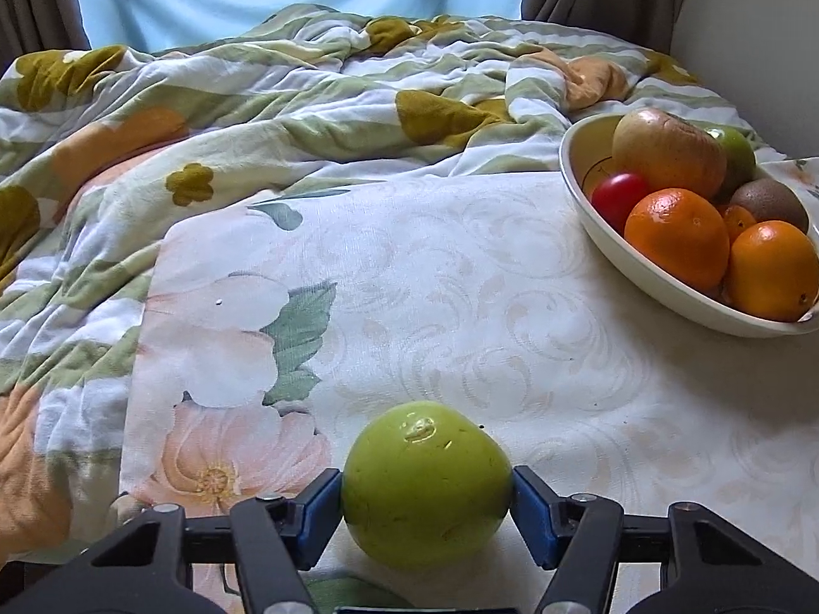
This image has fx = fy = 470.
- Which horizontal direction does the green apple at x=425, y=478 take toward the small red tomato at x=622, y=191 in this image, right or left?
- Right.
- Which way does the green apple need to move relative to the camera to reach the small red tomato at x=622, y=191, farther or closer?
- Farther.
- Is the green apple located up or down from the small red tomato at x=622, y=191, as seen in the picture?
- Down.
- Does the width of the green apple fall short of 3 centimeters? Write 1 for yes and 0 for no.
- 0
